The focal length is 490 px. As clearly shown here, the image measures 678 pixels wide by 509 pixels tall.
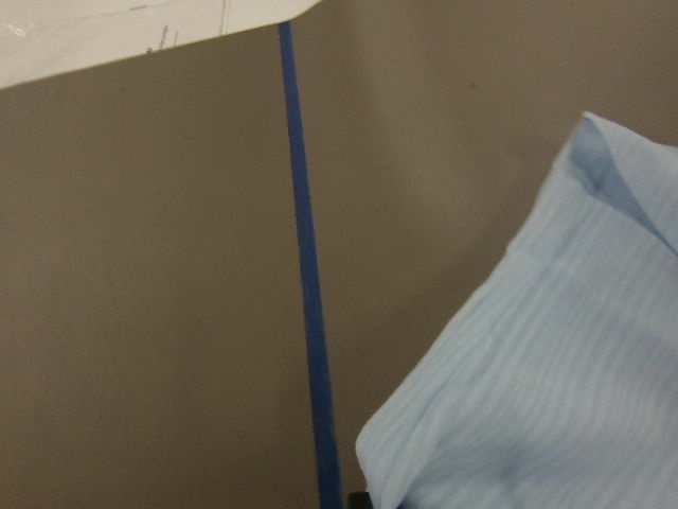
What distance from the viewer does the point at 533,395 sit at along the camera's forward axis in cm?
20.6

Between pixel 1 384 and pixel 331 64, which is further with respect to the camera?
pixel 331 64

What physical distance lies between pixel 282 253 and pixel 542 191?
0.480 ft

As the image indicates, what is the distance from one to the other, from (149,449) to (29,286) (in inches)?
5.47

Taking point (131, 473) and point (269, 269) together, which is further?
point (269, 269)

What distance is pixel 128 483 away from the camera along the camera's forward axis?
0.230 metres

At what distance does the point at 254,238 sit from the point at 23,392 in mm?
149

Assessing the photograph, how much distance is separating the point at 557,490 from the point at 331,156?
21.7cm

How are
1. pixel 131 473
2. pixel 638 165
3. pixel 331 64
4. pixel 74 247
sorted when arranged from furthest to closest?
pixel 331 64, pixel 74 247, pixel 638 165, pixel 131 473

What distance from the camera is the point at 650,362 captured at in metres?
0.215

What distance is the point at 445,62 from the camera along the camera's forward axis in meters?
0.340

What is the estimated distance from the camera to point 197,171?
327 mm

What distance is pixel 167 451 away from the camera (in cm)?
23.5

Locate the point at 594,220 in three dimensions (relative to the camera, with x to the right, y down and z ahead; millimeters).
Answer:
(130, -19, 251)

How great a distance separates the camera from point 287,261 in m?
0.278

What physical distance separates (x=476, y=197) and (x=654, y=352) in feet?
0.380

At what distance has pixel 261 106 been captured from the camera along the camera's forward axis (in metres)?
0.349

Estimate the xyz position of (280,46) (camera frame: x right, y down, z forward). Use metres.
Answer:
(-0.046, -0.163, 0.380)

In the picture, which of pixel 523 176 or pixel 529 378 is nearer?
pixel 529 378

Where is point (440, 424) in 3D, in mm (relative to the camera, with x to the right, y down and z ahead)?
(40, 67, 196)

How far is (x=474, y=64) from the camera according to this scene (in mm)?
335

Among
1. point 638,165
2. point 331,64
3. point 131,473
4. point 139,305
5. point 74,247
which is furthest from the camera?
point 331,64
